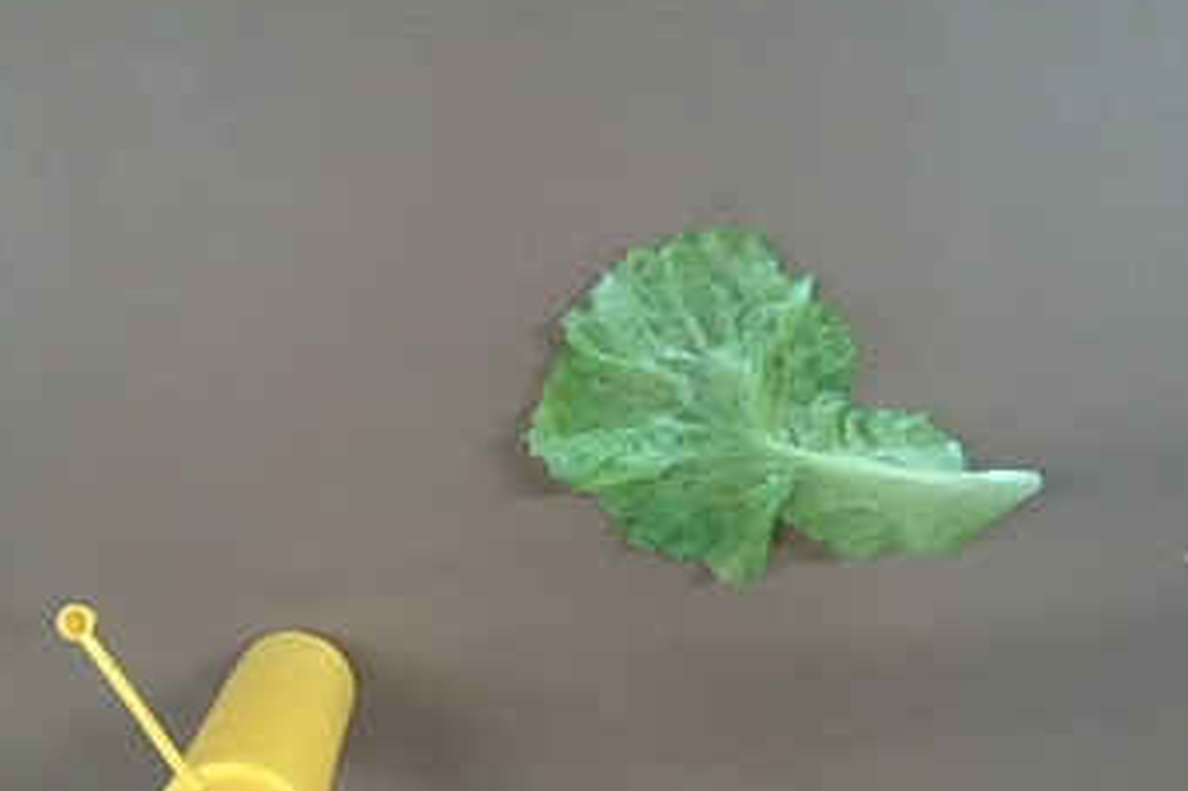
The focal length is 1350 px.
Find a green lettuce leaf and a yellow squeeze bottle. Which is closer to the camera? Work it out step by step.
Green lettuce leaf: pixel (691, 409), depth ≈ 48.4 cm
Yellow squeeze bottle: pixel (249, 789), depth ≈ 38.5 cm
Depths: 38.5 < 48.4
Closer to the camera: yellow squeeze bottle
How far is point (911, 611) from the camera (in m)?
0.514
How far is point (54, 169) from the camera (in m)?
0.491
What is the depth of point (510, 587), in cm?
51.7
